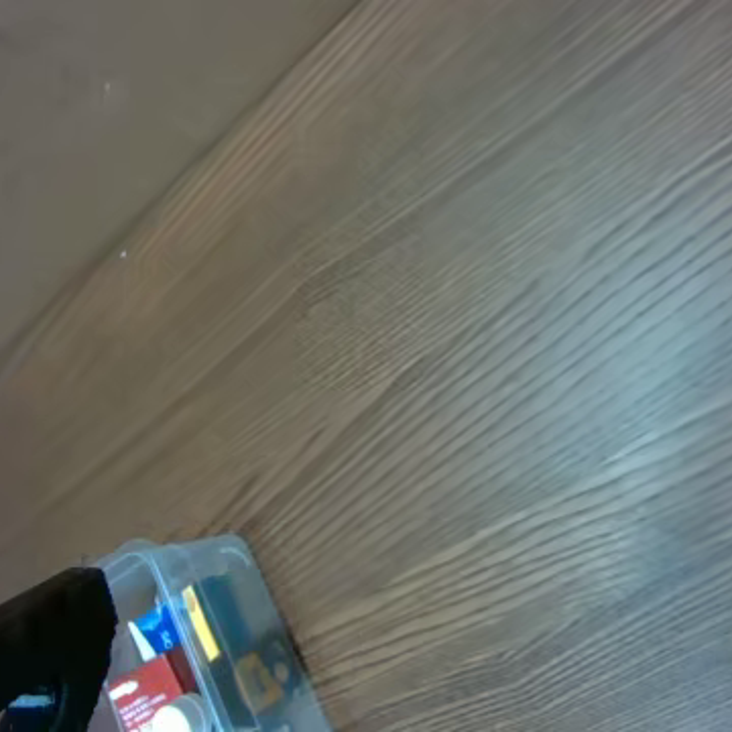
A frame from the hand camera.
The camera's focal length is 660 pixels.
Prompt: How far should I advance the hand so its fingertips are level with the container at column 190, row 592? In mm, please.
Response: 268 millimeters

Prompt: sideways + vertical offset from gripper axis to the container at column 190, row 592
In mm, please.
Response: left 156 millimeters / down 256 millimeters

